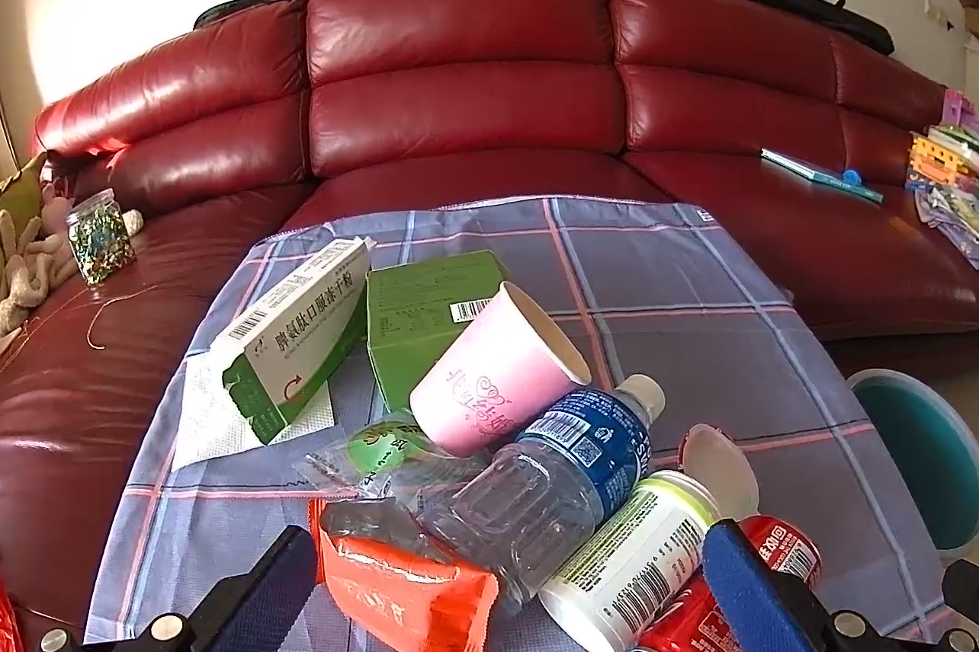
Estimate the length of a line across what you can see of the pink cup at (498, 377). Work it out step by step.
Physical span ≈ 10.1 cm
Opposite edges: (433, 440), (554, 323)
Span in the image = sqrt((554 - 433)^2 + (440 - 323)^2) = 168 px
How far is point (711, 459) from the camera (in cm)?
26.4
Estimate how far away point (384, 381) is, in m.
0.29
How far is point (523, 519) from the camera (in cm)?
19.7
